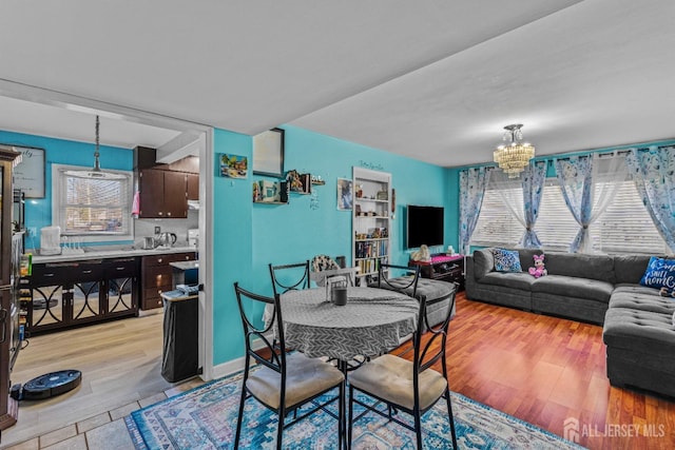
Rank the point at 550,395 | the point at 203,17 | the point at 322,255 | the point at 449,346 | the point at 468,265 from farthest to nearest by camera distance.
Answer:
the point at 468,265
the point at 322,255
the point at 449,346
the point at 550,395
the point at 203,17

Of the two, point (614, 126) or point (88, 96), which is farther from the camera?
point (614, 126)

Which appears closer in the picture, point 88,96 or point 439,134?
point 88,96

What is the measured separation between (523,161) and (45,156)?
5949 millimetres

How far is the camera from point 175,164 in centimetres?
495

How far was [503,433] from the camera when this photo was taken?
198 centimetres

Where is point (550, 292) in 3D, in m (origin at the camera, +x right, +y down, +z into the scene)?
(2.97, 0.94, 4.38)

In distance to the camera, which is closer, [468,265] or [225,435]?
[225,435]

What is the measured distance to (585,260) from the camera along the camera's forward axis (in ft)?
15.4

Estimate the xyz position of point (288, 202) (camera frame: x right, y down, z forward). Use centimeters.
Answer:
(-56, -25, 360)

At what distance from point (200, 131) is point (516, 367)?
3523 millimetres

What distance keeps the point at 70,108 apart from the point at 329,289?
2166 mm

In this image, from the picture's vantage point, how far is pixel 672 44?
6.40 feet

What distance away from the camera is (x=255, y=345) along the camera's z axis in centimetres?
338

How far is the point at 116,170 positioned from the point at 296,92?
3988 millimetres

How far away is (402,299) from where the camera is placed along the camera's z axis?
88.8 inches

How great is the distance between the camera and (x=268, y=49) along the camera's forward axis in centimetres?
154

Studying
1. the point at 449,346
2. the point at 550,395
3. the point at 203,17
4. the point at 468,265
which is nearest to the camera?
the point at 203,17

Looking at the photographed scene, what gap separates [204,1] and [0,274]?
81.5 inches

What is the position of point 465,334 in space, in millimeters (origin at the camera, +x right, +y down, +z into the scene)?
(1514, 1296, 3699)

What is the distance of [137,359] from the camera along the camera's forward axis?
303 cm

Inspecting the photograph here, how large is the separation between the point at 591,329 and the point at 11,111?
22.9 feet

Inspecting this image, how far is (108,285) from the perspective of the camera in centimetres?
405
